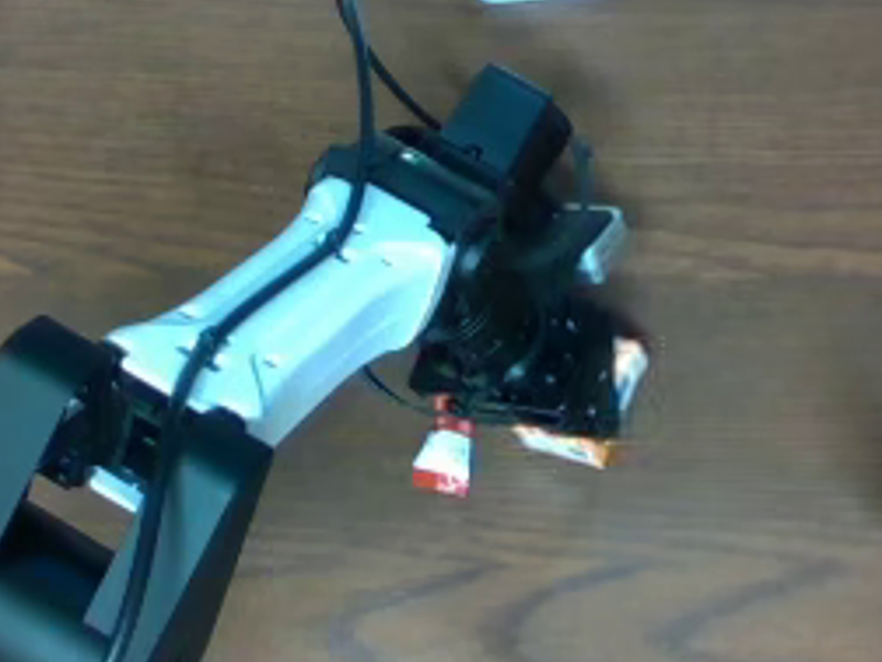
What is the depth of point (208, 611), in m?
0.53
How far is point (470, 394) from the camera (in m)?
0.83
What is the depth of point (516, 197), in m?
0.76
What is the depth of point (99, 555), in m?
0.53
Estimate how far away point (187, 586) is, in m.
0.49
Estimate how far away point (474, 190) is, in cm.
68.2
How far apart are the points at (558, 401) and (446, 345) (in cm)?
6.4
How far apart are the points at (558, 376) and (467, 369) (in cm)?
4.6
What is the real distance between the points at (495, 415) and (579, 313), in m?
0.07
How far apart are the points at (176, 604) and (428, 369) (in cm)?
37.7
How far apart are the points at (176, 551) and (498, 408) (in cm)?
35.1
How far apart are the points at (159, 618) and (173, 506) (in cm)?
3.5
